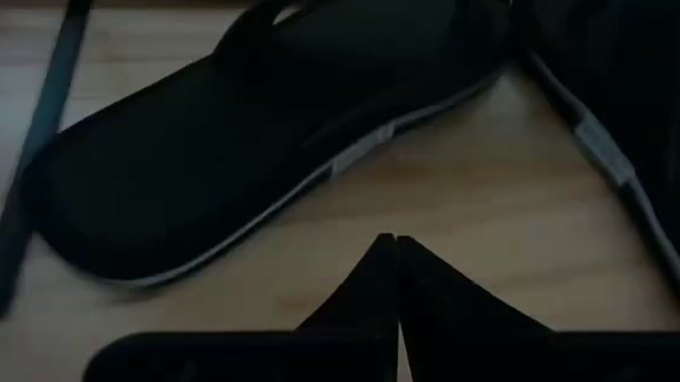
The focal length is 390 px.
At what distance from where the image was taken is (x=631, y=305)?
16.3 centimetres

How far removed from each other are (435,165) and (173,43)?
16.4cm

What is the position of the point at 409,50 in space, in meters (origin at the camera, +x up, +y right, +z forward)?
(0.075, 0.037, 0.204)

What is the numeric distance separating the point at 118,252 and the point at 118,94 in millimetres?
99

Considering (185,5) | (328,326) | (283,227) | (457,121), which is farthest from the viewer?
(185,5)

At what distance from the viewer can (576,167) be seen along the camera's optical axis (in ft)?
0.675

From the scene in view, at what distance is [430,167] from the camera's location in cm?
19.4

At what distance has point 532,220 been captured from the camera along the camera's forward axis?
18.3 cm

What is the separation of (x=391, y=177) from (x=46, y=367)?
0.488 ft

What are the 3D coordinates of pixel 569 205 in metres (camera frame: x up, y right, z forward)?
(-0.008, 0.117, 0.190)

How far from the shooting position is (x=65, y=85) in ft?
0.650

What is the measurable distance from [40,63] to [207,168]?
0.126m

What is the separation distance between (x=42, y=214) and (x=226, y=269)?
67 millimetres

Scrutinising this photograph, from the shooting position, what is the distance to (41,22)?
0.730 ft

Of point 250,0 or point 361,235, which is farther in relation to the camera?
point 250,0

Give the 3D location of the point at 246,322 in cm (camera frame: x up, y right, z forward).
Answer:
(-4.8, -3.4, 14.3)

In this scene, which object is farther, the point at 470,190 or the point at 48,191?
the point at 470,190

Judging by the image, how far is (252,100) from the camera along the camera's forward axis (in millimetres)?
176

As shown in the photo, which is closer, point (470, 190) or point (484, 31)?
point (470, 190)

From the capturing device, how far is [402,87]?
190 millimetres

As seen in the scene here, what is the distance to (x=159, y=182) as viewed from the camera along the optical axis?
0.150m

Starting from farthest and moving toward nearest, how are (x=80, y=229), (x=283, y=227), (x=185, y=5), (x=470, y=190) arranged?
1. (x=185, y=5)
2. (x=470, y=190)
3. (x=283, y=227)
4. (x=80, y=229)

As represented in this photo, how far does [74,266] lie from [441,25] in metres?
0.211
